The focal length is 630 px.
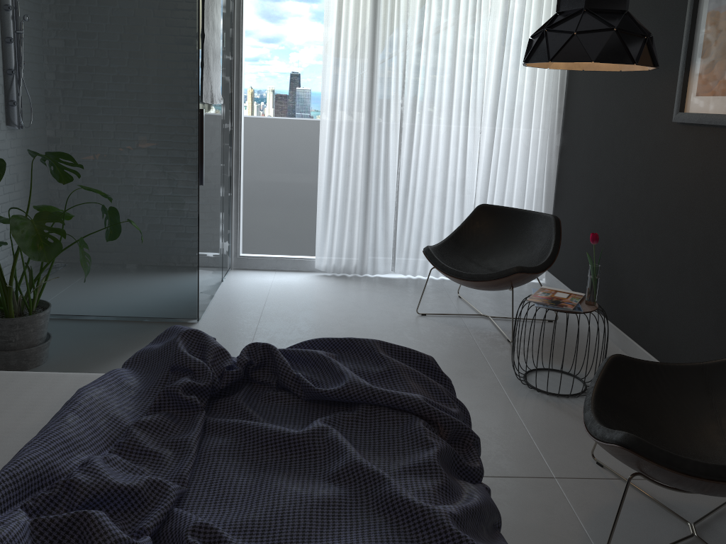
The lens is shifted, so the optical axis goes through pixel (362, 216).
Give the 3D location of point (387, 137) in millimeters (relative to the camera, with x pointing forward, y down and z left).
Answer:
(4697, -594, -183)

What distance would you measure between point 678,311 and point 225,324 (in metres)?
2.48

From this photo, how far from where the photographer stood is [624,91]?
378 centimetres

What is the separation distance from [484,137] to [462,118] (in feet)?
0.74

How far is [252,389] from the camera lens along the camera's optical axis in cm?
180

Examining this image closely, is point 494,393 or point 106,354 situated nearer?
point 494,393

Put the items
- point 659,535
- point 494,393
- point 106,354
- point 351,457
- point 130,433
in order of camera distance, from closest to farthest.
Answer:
point 351,457, point 130,433, point 659,535, point 494,393, point 106,354

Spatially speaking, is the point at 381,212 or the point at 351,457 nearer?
the point at 351,457

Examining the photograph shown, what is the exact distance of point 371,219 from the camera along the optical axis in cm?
487

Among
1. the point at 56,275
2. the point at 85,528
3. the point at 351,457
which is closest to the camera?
the point at 85,528

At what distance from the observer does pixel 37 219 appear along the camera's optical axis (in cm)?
267

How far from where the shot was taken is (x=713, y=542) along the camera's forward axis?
2.05 meters

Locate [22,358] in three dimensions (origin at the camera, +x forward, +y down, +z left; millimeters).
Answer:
(3001, 684, 1632)

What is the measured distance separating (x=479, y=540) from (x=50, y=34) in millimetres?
3342

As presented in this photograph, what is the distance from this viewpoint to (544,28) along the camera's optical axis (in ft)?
9.37

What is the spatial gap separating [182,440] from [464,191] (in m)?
3.61

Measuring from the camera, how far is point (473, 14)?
15.0 feet

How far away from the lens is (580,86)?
4.47 metres

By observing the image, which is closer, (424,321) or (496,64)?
(424,321)

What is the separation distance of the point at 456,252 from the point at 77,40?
104 inches

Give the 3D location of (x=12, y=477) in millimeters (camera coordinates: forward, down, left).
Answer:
(1173, 490, 657)

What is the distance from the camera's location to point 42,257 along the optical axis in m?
2.63

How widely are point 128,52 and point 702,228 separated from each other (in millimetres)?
3094
